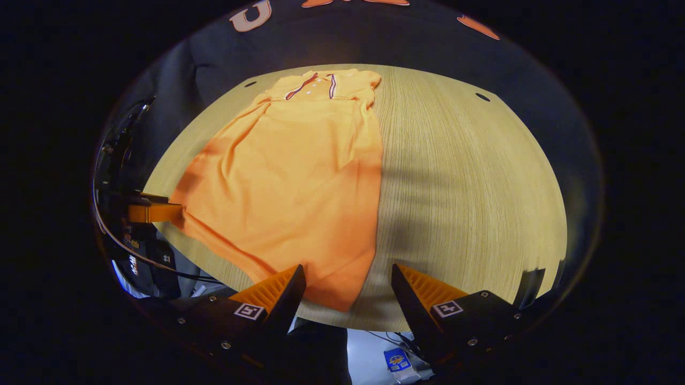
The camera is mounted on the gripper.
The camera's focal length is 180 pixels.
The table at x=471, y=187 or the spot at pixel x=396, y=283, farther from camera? table at x=471, y=187
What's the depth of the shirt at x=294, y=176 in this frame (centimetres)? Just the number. 18.0
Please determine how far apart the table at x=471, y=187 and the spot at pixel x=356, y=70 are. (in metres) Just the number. 0.444
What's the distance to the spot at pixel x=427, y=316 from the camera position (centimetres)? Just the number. 6.3
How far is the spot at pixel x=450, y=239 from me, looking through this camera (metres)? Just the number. 0.138
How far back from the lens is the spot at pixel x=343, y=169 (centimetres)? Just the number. 17.5
